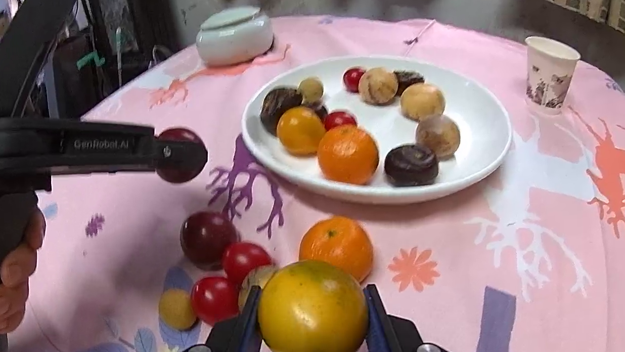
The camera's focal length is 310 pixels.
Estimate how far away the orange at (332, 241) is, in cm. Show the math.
Actual size ≈ 4.2 cm
Edges: (306, 232), (373, 257)
Size in the image = √((373 - 306)² + (257 - 232)²) = 72 px
Depth = focal length · actual size / size in the image = 310 · 4.2 / 72 = 18.1 cm
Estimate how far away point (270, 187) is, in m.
0.244
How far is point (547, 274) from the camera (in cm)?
16.6
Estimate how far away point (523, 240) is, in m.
0.188
